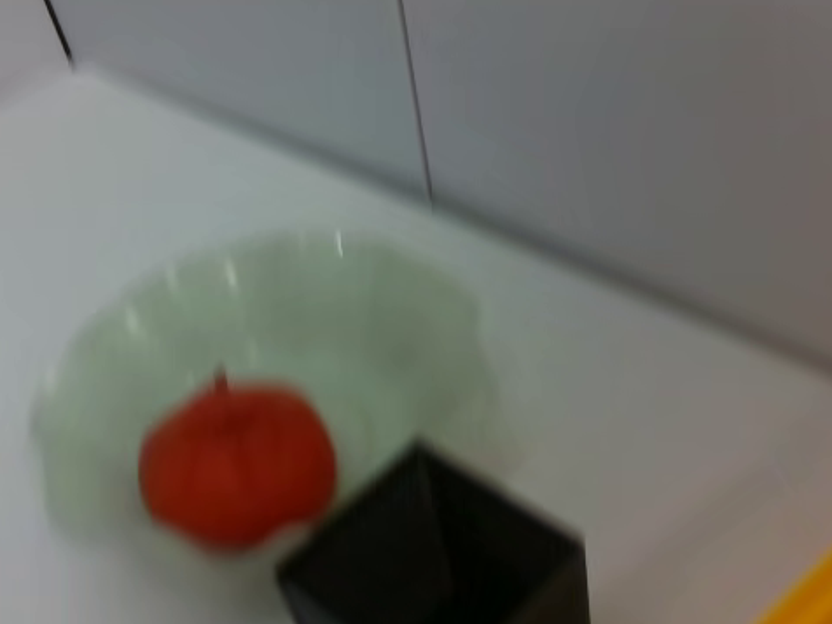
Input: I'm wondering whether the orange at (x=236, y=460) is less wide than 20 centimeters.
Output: Yes
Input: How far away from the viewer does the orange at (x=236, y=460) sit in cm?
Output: 46.3 centimeters
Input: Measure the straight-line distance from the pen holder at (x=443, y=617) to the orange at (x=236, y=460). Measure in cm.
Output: 11.0 centimeters
